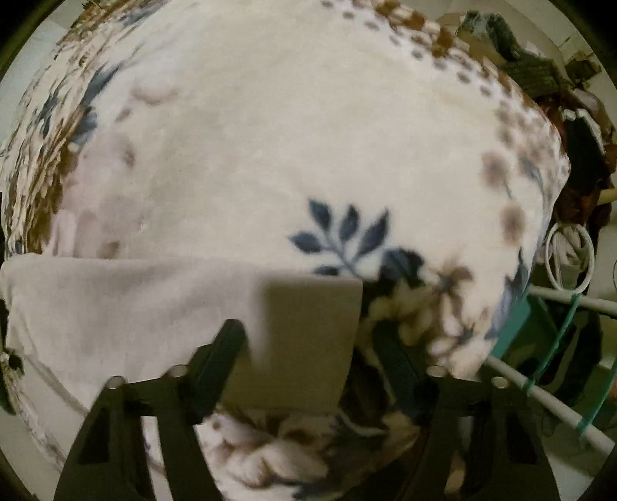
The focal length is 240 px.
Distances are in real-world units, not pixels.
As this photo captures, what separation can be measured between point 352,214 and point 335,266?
2.9 cm

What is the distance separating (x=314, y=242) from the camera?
0.12m

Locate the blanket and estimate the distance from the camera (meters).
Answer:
(289, 135), 0.125 meters

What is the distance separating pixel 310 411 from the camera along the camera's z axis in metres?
0.11

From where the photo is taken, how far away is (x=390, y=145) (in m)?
0.12

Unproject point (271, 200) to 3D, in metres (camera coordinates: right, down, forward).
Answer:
(-0.018, -0.033, 0.125)

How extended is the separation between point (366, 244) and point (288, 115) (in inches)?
3.58

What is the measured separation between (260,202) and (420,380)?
113mm

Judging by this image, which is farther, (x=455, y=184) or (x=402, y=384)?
(x=455, y=184)

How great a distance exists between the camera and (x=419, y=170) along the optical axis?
0.403 ft

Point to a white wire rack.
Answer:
(540, 392)

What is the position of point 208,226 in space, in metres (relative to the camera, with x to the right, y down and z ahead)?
(-0.055, -0.019, 0.126)

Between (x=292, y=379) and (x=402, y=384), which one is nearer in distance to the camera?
(x=402, y=384)

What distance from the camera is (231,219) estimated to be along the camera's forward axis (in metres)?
0.13

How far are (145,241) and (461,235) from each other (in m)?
0.20

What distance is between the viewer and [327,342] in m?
0.11

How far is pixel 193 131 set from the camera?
4.98 inches

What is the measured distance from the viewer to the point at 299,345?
11.1 cm
